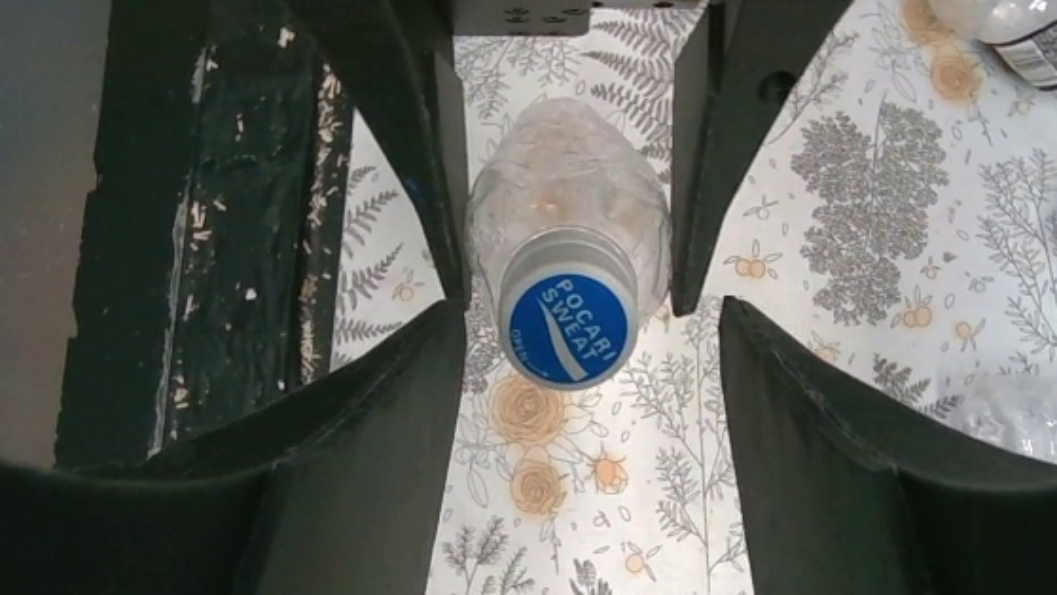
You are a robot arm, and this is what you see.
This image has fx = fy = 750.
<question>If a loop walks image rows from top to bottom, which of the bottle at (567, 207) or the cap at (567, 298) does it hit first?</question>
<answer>The bottle</answer>
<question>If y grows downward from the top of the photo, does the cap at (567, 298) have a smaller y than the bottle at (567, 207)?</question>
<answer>No</answer>
